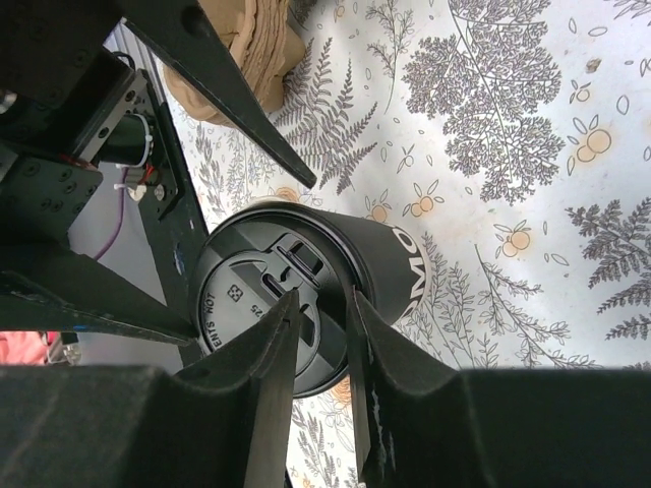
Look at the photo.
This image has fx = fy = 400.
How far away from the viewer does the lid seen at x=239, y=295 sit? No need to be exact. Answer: About 18 centimeters.
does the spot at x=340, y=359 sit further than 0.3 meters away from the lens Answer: No.
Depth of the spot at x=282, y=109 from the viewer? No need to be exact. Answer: About 34 centimeters.
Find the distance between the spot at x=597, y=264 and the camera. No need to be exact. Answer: About 19 centimeters.
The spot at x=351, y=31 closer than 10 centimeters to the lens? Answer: No.
